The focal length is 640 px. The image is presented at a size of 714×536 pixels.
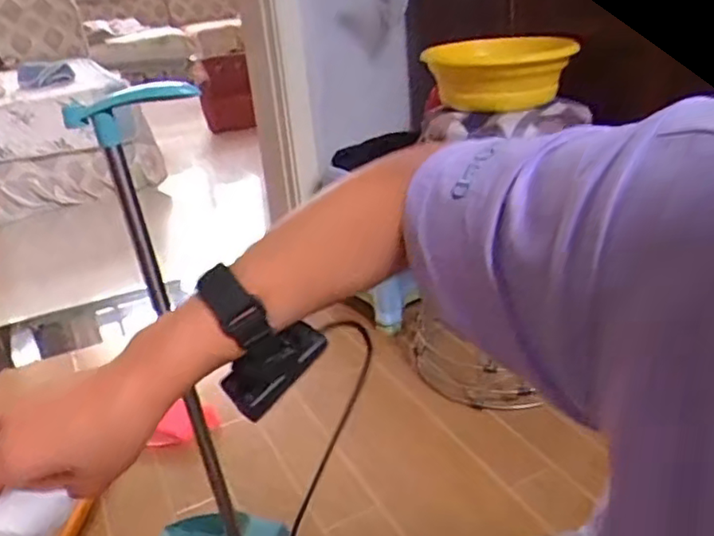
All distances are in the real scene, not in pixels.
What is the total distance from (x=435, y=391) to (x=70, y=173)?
1.625m

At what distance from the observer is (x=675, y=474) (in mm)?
263

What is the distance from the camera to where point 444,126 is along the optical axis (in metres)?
1.081

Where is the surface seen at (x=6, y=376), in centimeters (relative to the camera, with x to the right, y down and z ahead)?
(-74.3, 22.9, 134.7)

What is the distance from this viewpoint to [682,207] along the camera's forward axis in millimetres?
232

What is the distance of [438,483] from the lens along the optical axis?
103.9 centimetres

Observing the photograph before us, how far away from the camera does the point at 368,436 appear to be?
1.114 meters

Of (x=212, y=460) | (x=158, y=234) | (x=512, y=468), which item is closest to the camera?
(x=212, y=460)

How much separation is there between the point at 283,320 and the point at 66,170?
2094 millimetres

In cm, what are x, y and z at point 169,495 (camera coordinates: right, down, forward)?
(-30.7, 37.2, 103.8)

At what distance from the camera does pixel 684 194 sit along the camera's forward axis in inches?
9.06

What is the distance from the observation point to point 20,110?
2173 millimetres

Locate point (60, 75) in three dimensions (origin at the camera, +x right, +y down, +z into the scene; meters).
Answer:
(-1.098, -0.714, 2.356)

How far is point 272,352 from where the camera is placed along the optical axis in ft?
1.308

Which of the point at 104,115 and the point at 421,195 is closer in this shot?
the point at 421,195

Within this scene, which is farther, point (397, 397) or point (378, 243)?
point (397, 397)

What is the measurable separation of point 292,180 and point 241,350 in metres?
1.324

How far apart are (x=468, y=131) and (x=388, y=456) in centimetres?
55.6

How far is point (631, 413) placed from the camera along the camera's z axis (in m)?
0.266

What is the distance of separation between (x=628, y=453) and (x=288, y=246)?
0.688ft

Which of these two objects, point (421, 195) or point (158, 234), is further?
point (158, 234)

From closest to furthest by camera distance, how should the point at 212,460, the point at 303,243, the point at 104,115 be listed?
the point at 303,243
the point at 104,115
the point at 212,460

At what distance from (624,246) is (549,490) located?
0.868 m
